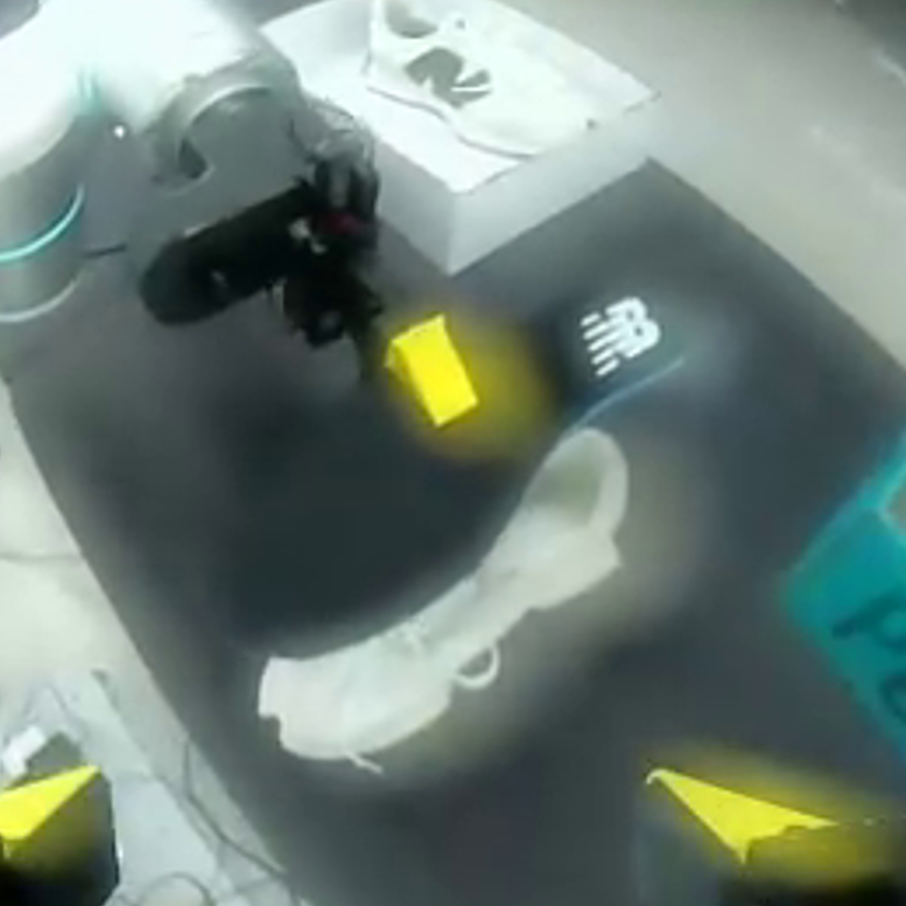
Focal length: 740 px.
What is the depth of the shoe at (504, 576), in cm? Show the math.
True span: about 27.6 cm
Edge pixels: (282, 745), (628, 483)
Span in pixels = sqrt((628 - 282)^2 + (745 - 483)^2) = 434 px
Distance = focal length * true span / span in pixels = 740 * 27.6 / 434 = 47.1 cm
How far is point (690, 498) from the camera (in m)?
0.55
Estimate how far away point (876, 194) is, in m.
1.80
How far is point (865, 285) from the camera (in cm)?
166.7
